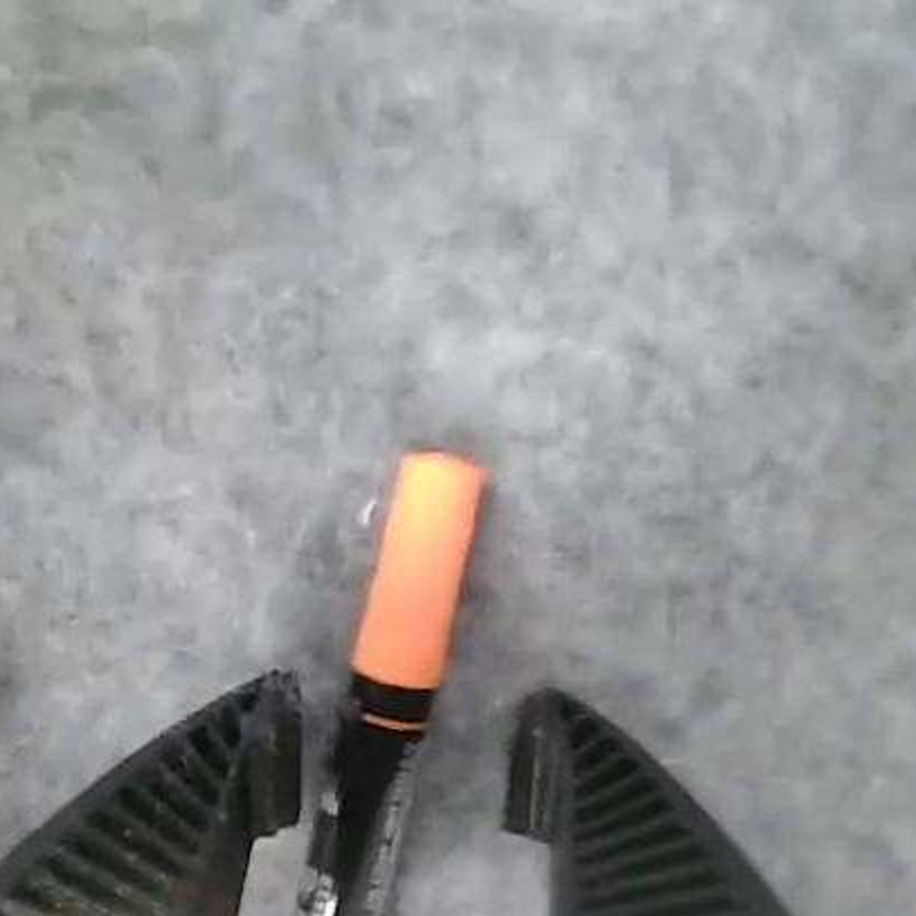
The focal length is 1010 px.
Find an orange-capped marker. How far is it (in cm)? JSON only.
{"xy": [412, 575], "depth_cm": 11.4}
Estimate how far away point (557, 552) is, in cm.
12.0
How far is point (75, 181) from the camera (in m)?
0.118
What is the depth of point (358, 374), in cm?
11.9
